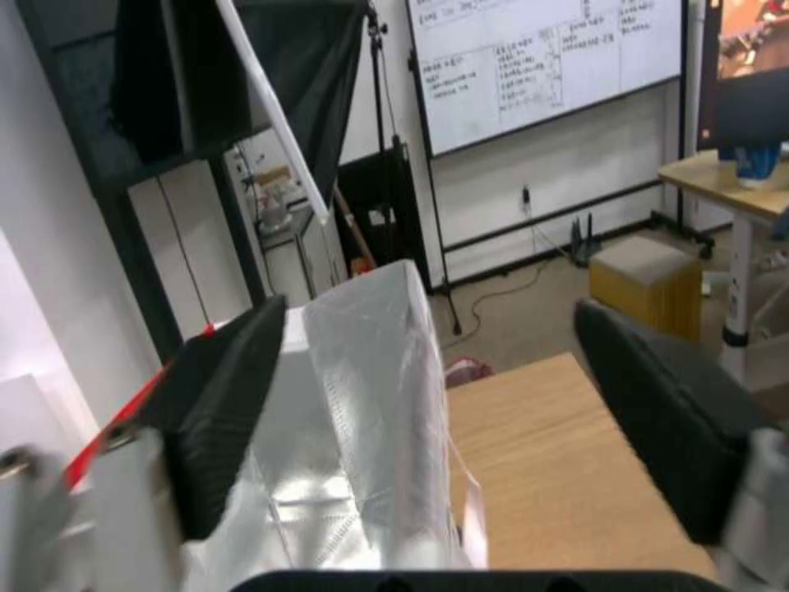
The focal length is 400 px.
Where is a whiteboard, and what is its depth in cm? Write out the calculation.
Position in the image: (505, 64)
Edges: (420, 78), (674, 78)
Span in pixels = 674 - 420 = 254 px
Physical span ~ 148.4 cm
Distance from the camera = focal length * physical span / span in pixels = 400 * 148.4 / 254 = 233.7 cm
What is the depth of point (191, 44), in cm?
94.1
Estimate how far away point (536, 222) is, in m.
2.726
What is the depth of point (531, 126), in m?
2.352
